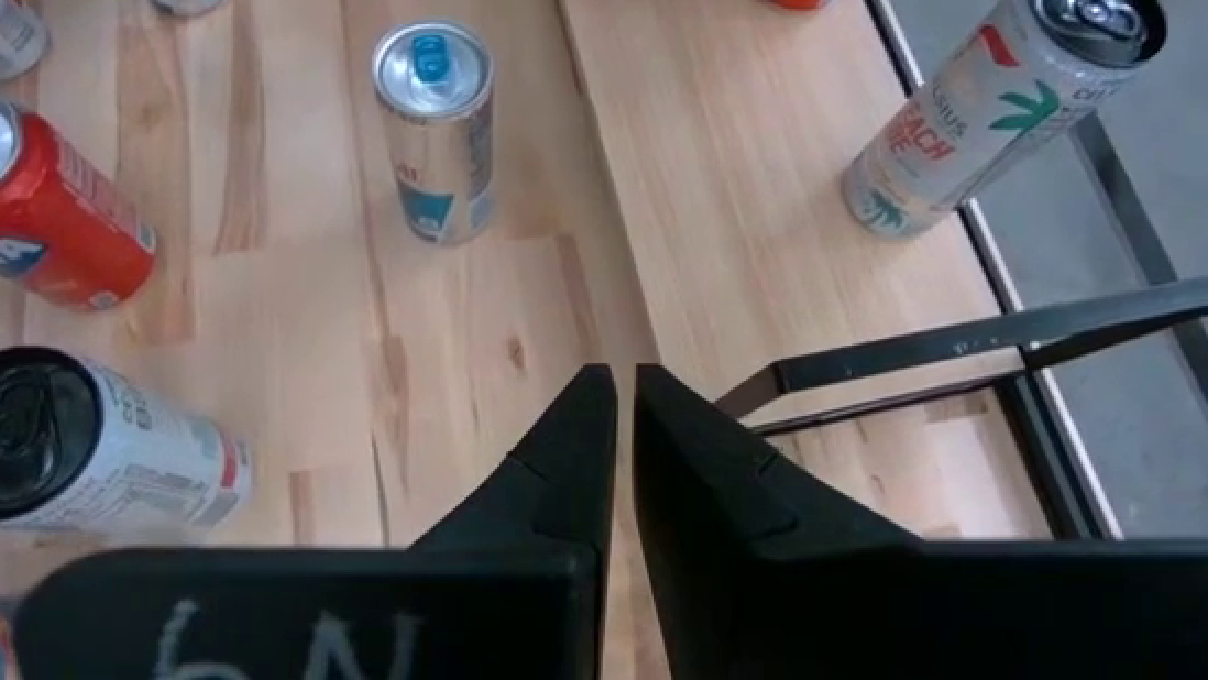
If y coordinates were measured upward from the bottom edge of the photo, which of the blue-and-silver can @ (430, 53) or the black-topped can @ (53, 450) would have the smaller y? the black-topped can
Using the usual image convention with the origin at the top-left corner, which has a smaller row index: the black-topped can @ (53, 450) or the blue-and-silver can @ (430, 53)? the blue-and-silver can
If something is placed just left of the blue-and-silver can @ (430, 53) in the picture, is it on the side of the blue-and-silver can @ (430, 53) that faces the black-topped can @ (53, 450)? yes
If the black-topped can @ (53, 450) drifted to the right in the image and the blue-and-silver can @ (430, 53) didn't move, would the two get closer horizontally? yes
